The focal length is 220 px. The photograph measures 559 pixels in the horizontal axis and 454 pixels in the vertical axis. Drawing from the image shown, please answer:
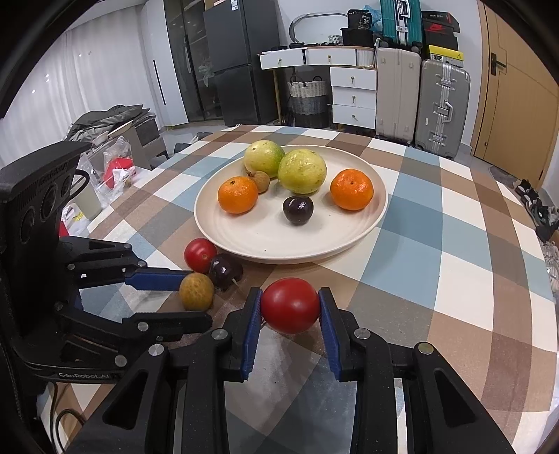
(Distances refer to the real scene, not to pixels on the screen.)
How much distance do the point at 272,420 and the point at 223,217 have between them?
20.9 cm

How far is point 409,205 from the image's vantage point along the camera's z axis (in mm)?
234

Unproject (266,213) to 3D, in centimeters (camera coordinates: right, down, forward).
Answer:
(-2.6, -3.1, 24.1)

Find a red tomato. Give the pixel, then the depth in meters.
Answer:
[200,254], 0.176 meters

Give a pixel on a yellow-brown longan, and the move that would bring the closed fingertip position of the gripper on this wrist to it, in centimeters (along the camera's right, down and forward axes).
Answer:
[196,291], offset (-7.2, 0.2, 2.1)

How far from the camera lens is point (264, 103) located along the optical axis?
75.65 inches

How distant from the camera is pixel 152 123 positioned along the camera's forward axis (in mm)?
1426

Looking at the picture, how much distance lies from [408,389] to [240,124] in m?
2.639

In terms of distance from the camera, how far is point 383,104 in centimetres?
135.3

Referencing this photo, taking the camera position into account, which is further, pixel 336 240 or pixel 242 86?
pixel 242 86

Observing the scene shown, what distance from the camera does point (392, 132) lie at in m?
1.477

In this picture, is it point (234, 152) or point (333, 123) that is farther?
point (333, 123)

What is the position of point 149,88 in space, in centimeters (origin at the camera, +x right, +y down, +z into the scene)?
(-234.7, -255.1, 230.8)

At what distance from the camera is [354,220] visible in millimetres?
217

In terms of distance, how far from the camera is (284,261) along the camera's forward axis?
16.4 centimetres

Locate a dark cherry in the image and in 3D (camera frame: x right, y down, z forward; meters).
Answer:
(225,271), at (-0.053, 0.025, 0.171)

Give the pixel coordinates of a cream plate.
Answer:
(349, 237)

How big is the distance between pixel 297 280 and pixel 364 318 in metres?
0.072

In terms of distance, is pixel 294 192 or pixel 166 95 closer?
pixel 294 192

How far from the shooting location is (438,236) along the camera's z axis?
19.5 cm

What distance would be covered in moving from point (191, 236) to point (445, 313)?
27.3 cm
